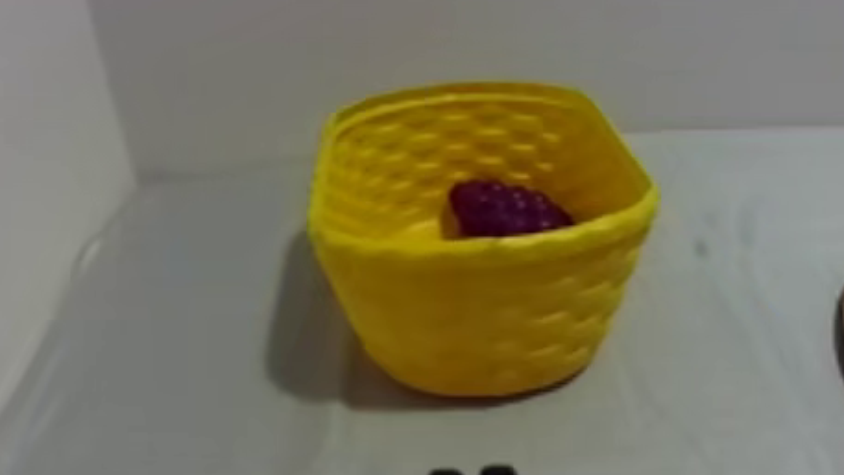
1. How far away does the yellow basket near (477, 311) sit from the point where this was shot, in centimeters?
35.5 cm, roughly.
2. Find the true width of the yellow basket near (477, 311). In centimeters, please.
Best guess: 16.7 cm.
